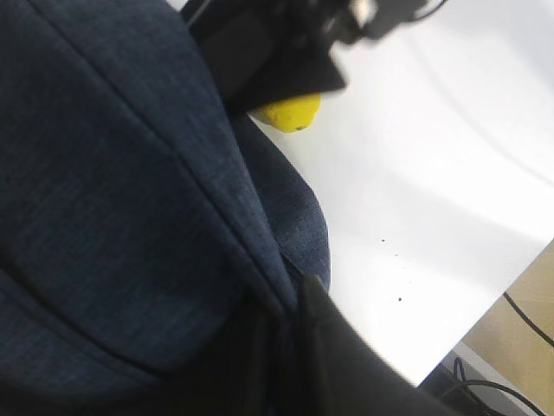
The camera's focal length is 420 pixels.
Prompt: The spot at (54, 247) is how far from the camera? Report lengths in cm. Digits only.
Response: 9.8

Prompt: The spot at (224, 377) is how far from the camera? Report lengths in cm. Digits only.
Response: 7.2

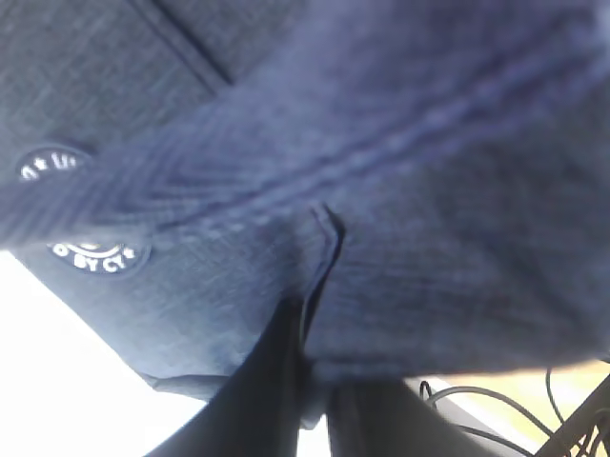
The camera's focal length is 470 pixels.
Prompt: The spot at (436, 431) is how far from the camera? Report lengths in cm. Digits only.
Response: 6.8

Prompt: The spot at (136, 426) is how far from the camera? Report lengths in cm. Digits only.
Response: 18.9

